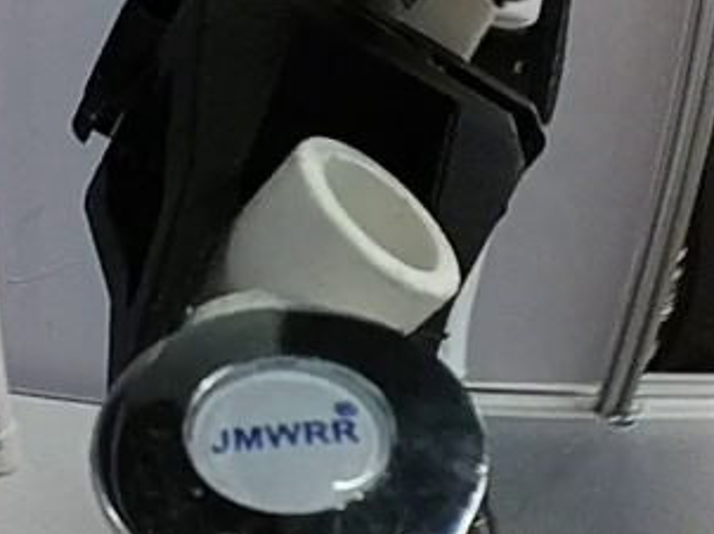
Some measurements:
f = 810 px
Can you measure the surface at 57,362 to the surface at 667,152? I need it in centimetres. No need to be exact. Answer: 61 cm
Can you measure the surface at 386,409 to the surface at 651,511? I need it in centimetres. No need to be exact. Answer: 70 cm
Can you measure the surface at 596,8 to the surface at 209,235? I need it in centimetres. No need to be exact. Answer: 60 cm
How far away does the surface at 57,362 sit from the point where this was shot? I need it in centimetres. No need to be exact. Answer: 76 cm
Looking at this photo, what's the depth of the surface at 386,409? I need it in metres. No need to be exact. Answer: 0.06 m
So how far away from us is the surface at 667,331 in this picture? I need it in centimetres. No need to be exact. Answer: 124 cm
